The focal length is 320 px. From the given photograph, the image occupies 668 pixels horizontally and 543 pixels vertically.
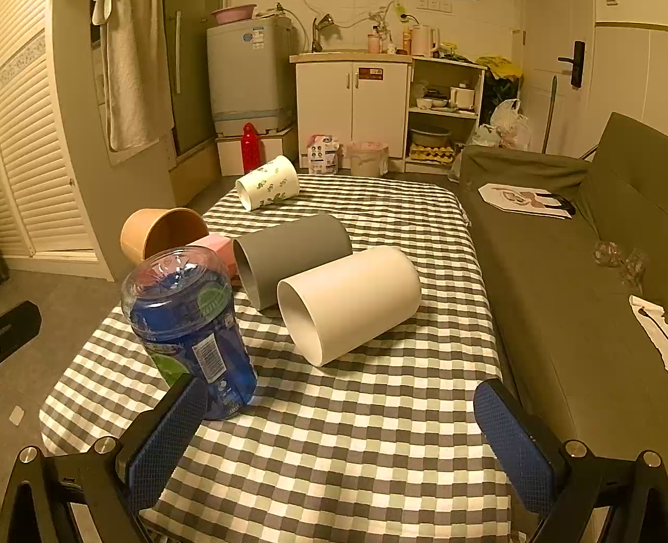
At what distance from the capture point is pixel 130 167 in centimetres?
119.1

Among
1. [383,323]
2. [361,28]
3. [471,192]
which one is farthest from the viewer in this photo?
[361,28]

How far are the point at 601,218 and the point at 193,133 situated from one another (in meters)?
2.13

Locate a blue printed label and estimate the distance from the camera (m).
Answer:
(194,336), 0.163 m

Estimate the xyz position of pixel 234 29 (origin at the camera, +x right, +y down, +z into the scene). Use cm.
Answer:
(-61.5, -148.9, 148.7)

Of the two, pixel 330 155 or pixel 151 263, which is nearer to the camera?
pixel 151 263

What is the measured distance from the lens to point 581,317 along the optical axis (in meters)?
0.54

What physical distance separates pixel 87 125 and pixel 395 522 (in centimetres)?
143.0

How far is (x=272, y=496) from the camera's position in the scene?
0.524 feet

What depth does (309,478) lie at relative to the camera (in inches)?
6.76

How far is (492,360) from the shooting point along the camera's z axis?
0.24 m

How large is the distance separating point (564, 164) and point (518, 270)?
708 millimetres

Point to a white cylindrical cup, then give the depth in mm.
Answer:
[350,303], 223 mm

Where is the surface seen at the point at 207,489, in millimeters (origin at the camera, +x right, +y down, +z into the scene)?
(-83, 138, 160)

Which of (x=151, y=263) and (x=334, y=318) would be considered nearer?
(x=151, y=263)

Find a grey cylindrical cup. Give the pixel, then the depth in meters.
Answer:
(290,258), 0.274 meters

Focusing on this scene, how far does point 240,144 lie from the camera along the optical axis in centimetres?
194.1

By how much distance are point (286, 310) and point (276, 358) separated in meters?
0.04

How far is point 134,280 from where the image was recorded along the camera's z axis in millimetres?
167

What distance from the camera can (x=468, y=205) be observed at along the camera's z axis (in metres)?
1.01

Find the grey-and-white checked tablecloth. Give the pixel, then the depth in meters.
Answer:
(342,430), 0.201 meters
